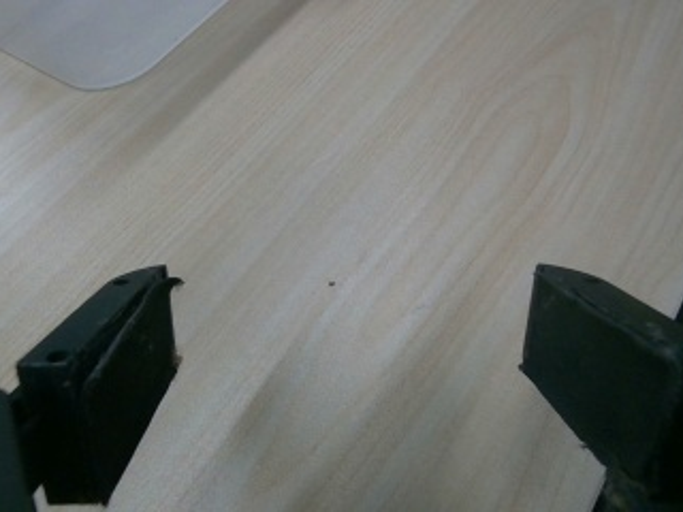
**depth check: the point at [519, 101] beyond the point at [549, 376]?**
Yes.

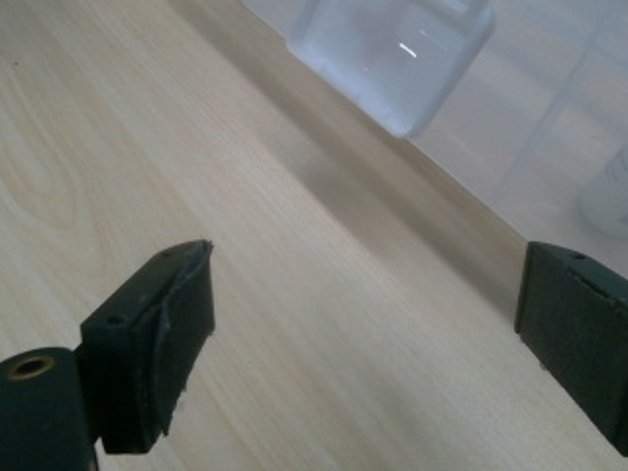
**depth check: the point at [432, 399] beyond the point at [106, 195]?**
No.

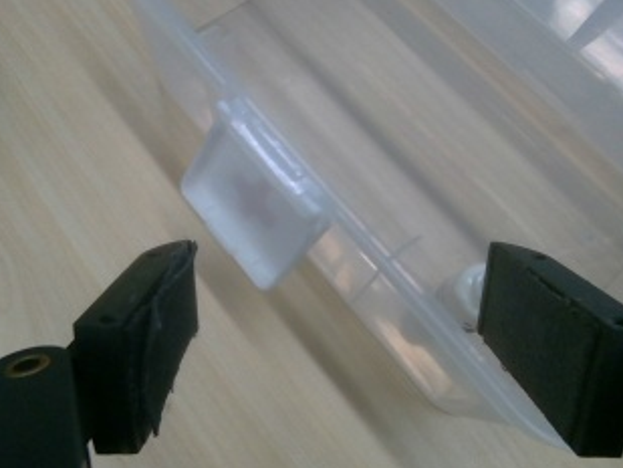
**depth check: the point at [257, 297] beyond the point at [486, 109]?**
No.

